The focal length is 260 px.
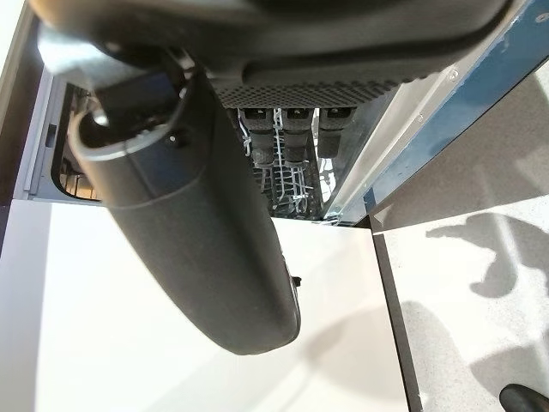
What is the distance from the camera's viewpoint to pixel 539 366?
503mm

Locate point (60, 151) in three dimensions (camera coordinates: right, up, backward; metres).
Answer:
(-0.266, 0.080, -0.325)

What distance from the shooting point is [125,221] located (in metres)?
0.055

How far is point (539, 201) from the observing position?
541mm

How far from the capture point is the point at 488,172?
61.0 cm

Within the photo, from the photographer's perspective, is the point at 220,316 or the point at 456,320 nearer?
the point at 220,316

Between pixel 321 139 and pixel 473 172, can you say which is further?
pixel 473 172

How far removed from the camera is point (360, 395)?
20.03 inches

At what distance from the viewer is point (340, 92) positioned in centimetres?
7.3

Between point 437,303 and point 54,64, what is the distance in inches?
31.28

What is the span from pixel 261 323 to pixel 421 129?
0.236 m

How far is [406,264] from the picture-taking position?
2.362 ft

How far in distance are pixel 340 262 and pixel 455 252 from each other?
0.289 m

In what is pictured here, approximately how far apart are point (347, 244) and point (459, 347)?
0.345 m

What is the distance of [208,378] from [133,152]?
37.6 centimetres

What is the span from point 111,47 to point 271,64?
3.0 cm

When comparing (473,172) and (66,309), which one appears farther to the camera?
(473,172)

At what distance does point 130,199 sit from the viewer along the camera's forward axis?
5.0 cm

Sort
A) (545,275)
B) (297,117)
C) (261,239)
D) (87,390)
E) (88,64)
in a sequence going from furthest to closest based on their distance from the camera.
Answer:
(545,275)
(87,390)
(297,117)
(261,239)
(88,64)

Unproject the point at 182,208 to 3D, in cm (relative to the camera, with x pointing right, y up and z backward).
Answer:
(-1.9, 0.1, -5.3)

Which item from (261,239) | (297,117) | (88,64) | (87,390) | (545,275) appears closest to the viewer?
(88,64)

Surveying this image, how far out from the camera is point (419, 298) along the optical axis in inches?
26.91

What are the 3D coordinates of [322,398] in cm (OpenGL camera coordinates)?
(8.3, -31.4, -44.5)
